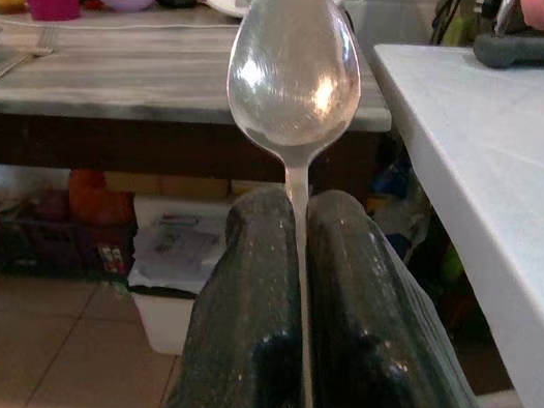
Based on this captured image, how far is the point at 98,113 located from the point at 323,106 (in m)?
0.349

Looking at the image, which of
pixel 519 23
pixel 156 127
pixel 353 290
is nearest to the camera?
pixel 353 290

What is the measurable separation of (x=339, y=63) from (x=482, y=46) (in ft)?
1.745

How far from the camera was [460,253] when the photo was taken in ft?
0.899

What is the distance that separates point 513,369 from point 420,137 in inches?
8.67

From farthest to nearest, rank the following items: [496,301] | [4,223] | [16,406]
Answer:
[4,223]
[16,406]
[496,301]

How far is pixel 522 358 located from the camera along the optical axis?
7.76 inches

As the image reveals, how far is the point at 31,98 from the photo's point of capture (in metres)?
0.406

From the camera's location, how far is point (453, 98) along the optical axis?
0.431m

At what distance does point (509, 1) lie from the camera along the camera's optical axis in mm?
613

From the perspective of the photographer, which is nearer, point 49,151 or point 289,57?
point 289,57

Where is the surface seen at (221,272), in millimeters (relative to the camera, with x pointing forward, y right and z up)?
(69, -8, -11)

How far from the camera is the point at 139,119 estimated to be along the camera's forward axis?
408mm

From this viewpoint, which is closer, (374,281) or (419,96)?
(374,281)

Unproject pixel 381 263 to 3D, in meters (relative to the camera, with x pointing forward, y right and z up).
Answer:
(0.068, 0.017, -0.009)

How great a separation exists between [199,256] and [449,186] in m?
0.667

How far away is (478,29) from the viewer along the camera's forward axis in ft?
2.301

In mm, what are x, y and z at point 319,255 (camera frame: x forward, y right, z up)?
(76, 8, -9)

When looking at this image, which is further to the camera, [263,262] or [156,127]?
[156,127]

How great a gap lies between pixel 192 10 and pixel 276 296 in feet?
2.976

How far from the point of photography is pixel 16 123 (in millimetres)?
439

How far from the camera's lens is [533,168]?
0.961ft

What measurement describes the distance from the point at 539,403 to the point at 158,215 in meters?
0.925
